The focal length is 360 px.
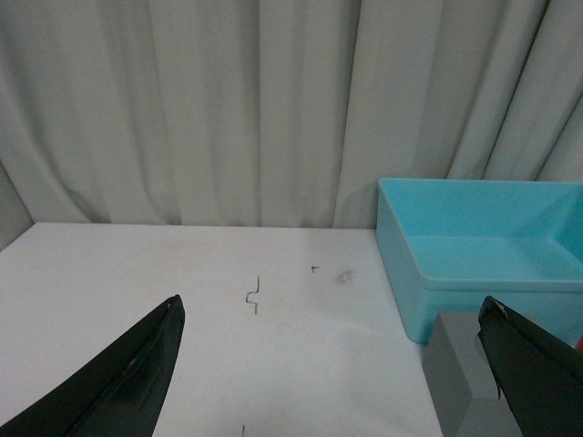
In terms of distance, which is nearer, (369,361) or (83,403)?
(83,403)

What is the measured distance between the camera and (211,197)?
57.7 centimetres

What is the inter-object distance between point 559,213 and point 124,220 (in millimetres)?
711

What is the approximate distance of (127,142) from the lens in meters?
0.516

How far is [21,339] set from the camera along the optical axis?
0.411 metres

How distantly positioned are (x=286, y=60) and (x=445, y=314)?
34.4cm

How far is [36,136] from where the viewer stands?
1.710 feet

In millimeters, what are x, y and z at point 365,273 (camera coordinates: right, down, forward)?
(105, 71, 515)

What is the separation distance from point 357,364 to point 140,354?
0.349m

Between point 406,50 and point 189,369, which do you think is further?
point 406,50

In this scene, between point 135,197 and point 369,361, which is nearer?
point 369,361

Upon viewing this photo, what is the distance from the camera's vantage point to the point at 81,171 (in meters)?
0.564

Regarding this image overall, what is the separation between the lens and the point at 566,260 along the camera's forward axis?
54.7 centimetres

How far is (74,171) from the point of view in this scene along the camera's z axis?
1.850 feet

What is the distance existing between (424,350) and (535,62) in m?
0.386

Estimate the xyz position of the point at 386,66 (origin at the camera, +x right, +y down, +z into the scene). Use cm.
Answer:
(11.8, -19.5, 44.7)

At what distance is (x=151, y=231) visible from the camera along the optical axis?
600mm
